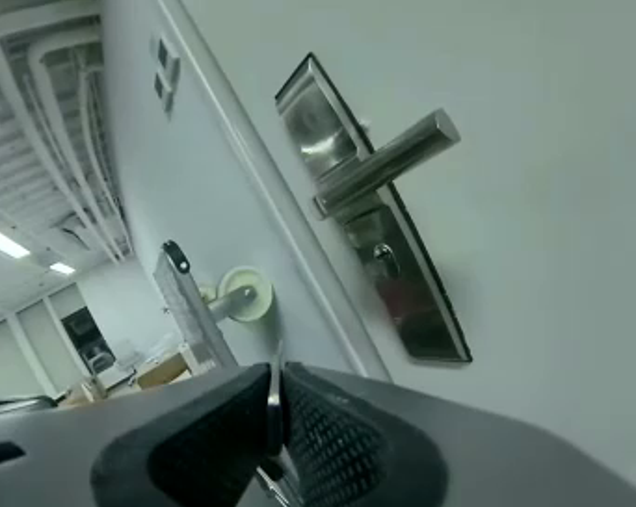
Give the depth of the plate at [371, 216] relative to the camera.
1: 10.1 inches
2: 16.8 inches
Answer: 1
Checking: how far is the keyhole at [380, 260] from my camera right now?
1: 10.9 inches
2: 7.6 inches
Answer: 1
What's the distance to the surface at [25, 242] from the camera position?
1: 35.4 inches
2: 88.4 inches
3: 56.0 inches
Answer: 2
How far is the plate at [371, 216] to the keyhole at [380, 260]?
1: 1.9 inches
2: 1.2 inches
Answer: 1
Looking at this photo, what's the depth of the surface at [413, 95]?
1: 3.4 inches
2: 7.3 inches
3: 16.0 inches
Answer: 2
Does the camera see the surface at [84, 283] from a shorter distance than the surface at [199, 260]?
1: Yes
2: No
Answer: 2
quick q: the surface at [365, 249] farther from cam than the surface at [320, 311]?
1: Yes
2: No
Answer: 2
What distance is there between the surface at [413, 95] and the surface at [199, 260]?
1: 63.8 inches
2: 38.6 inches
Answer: 2
